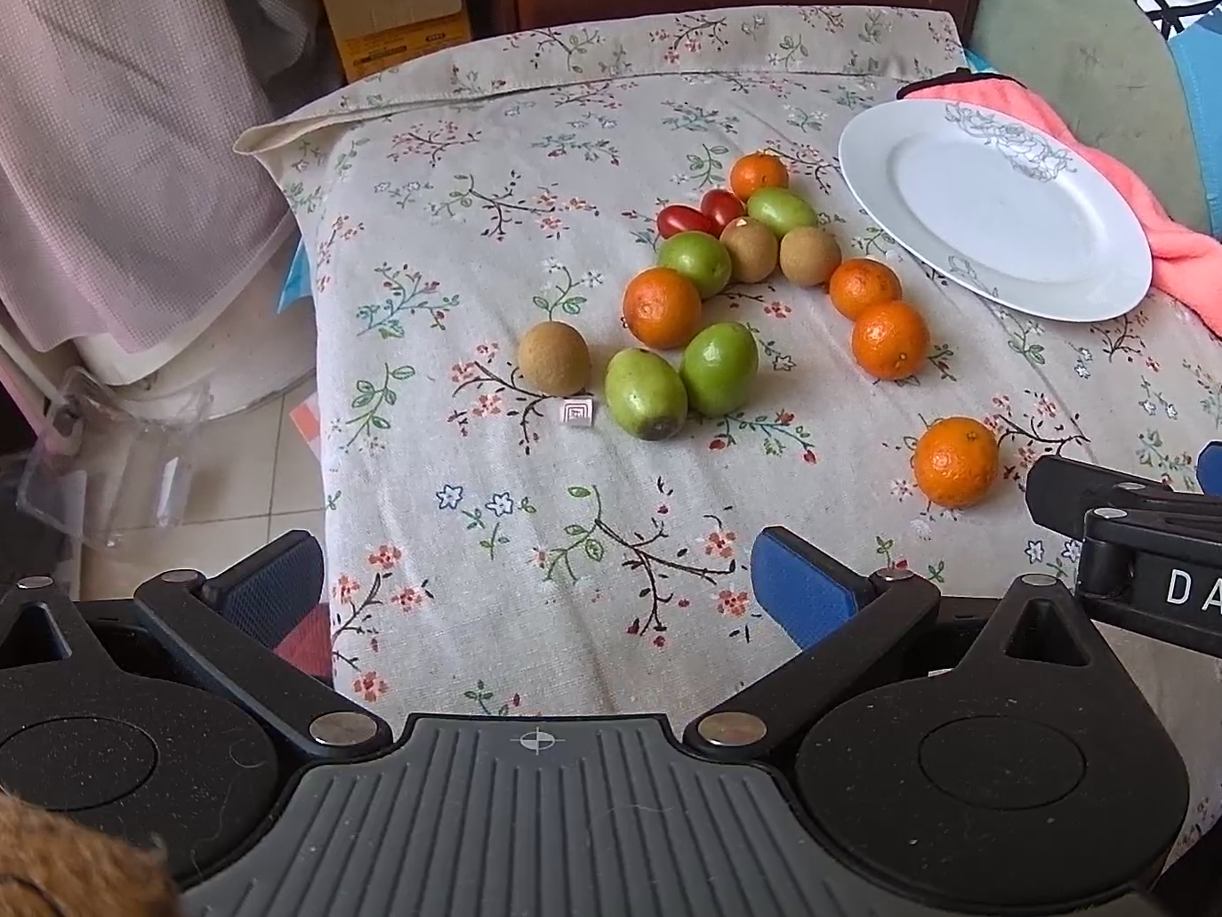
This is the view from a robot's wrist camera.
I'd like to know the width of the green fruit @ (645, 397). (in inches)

1.1 inches

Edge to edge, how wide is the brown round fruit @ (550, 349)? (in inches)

1.1 inches

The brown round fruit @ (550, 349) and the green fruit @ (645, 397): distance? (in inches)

1.6 inches

